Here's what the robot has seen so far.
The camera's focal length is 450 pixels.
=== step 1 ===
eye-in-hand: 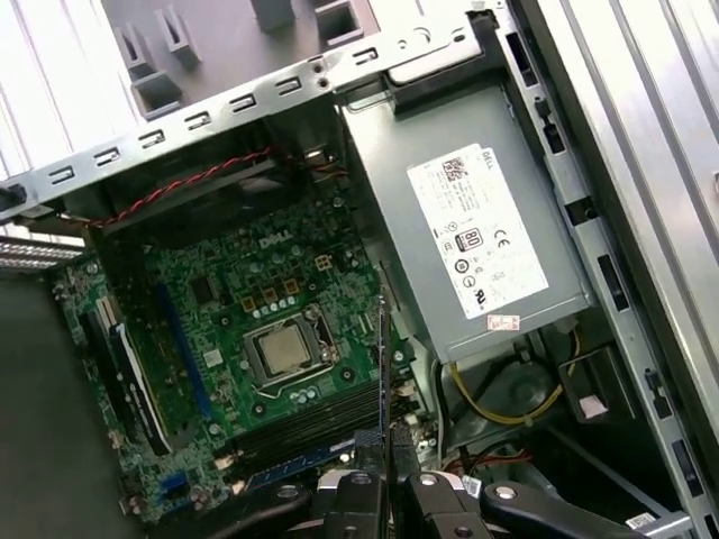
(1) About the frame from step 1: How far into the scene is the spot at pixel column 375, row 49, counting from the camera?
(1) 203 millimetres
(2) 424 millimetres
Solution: 1
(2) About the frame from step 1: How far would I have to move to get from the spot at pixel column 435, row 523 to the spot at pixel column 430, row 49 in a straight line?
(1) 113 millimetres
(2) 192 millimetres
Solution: 2
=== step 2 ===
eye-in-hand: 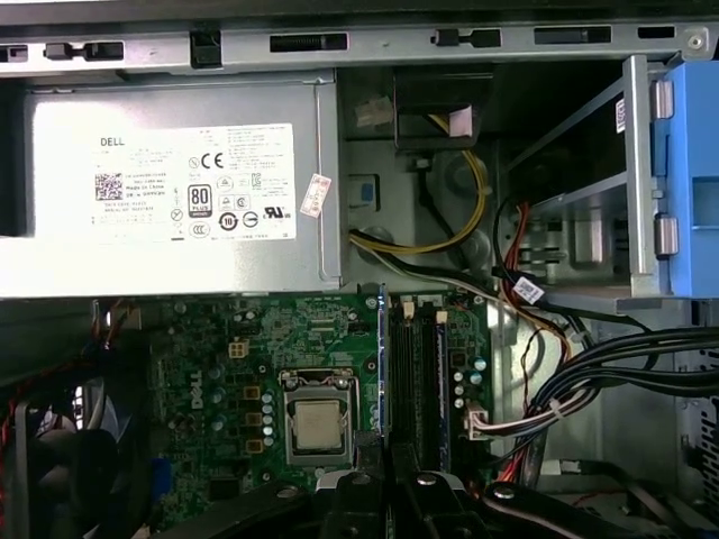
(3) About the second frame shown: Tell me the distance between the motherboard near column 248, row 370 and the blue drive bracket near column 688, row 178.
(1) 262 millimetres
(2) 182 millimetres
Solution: 1
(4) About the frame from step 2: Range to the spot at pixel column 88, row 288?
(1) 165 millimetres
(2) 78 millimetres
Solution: 1
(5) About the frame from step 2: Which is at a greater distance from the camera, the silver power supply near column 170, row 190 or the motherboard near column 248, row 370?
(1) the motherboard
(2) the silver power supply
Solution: 1
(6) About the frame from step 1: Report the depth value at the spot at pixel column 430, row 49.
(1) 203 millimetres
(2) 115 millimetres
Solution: 1
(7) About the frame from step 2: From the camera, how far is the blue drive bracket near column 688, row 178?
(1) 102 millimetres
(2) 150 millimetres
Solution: 2
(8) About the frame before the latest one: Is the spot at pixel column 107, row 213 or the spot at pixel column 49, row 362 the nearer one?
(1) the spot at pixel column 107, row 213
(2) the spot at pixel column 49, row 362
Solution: 1
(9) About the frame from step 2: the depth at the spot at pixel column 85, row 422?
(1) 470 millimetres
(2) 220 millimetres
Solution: 2
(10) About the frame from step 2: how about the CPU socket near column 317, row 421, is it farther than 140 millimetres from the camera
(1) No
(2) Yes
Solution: 2
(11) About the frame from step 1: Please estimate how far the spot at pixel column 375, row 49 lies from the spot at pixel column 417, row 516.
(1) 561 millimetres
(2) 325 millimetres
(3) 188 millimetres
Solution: 3
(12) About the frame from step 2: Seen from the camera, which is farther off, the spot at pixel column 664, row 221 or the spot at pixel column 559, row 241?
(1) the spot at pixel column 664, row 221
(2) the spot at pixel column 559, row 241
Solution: 2
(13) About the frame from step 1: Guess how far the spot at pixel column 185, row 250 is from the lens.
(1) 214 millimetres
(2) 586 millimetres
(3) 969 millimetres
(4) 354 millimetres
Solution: 4
